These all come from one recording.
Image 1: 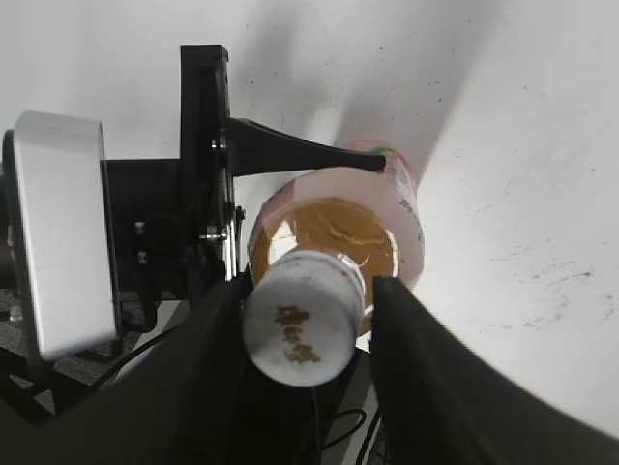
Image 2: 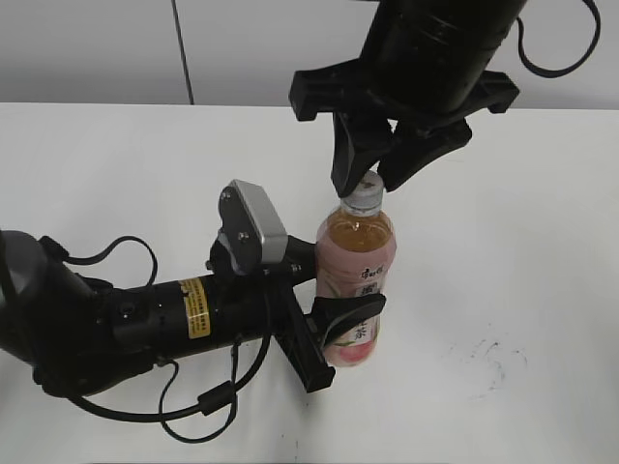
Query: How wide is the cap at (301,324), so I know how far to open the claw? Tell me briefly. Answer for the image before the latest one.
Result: The cap at (301,324): about 1.1in.
